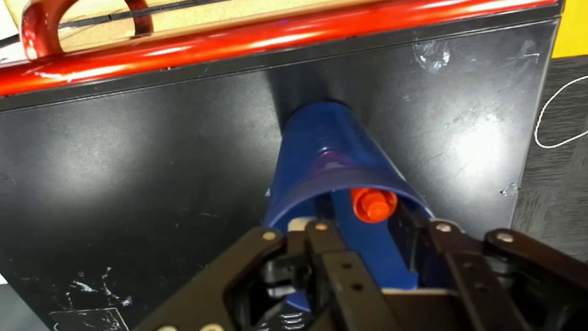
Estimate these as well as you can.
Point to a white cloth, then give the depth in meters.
white cloth not visible
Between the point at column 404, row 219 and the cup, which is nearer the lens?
the point at column 404, row 219
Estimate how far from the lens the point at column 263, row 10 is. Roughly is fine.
about 0.41 m
